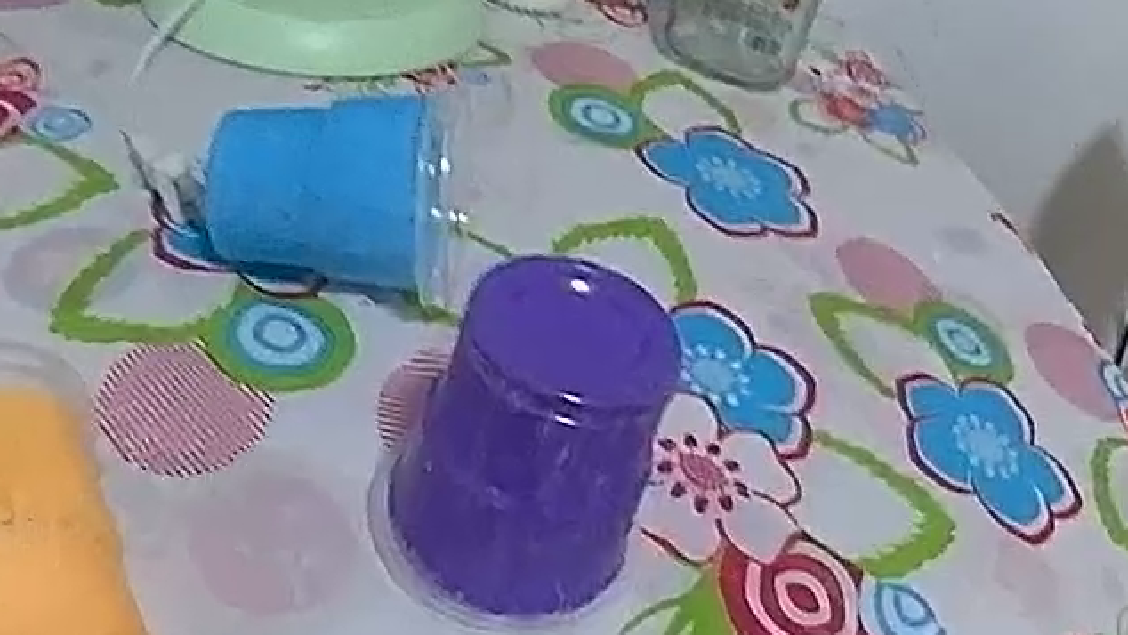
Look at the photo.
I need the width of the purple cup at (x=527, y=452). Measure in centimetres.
About 5.7 centimetres, judging by the image.
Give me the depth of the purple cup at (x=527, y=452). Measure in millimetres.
Roughly 253 millimetres from the viewpoint.
